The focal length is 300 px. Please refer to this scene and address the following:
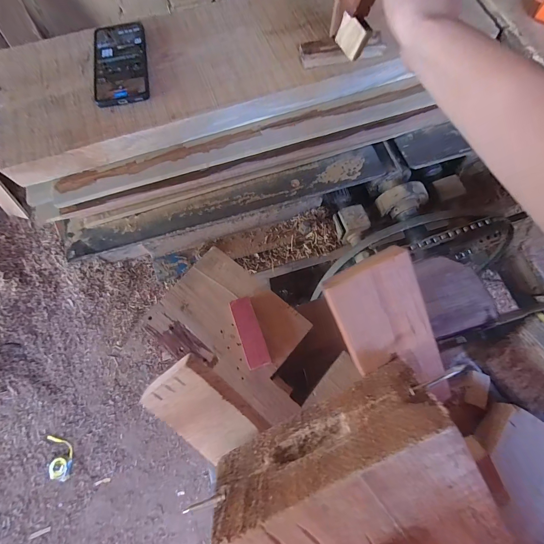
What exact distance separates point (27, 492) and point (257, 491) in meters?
1.481

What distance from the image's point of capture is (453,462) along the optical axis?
10.7 cm

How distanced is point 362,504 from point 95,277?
146.0cm

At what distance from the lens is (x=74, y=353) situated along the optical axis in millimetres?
1245

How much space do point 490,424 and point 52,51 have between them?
814mm

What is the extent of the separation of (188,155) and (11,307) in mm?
1368

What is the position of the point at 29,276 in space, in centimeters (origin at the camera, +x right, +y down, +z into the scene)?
(-110.5, 1.9, 135.6)

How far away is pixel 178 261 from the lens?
53.9 cm

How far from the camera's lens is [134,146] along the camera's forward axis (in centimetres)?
44.7

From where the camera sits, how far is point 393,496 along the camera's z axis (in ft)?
0.359

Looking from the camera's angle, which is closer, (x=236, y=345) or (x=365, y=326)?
(x=365, y=326)

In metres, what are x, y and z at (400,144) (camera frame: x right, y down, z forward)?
(0.236, -0.233, 0.545)

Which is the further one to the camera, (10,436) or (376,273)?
(10,436)

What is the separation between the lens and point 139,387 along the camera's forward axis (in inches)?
47.06

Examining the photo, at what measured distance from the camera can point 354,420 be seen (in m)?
0.122

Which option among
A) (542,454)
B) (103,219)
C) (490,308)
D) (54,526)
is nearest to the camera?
(542,454)

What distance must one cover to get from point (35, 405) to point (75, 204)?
1138mm

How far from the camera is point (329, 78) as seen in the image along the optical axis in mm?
460

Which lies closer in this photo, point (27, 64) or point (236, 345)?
point (236, 345)

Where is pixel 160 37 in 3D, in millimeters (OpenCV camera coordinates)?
(-188, -393, 500)

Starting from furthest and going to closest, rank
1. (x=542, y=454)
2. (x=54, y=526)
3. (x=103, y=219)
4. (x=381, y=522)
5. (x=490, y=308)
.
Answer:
(x=54, y=526) → (x=103, y=219) → (x=490, y=308) → (x=542, y=454) → (x=381, y=522)

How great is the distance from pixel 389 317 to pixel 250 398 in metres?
0.201

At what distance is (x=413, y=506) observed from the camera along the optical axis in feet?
0.370
